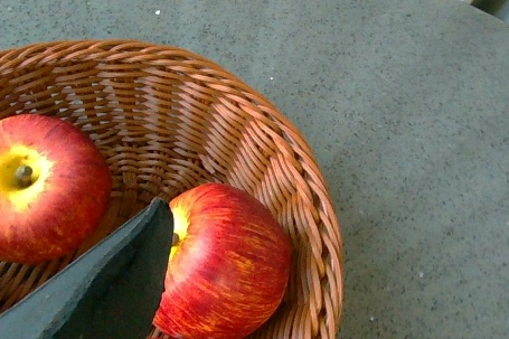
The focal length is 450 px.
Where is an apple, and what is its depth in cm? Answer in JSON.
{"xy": [31, 177], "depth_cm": 20.0}
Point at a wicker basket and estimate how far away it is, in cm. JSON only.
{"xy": [175, 124], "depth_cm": 27.7}
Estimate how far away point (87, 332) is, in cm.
6.8
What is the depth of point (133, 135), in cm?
28.0
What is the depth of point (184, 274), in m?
0.185
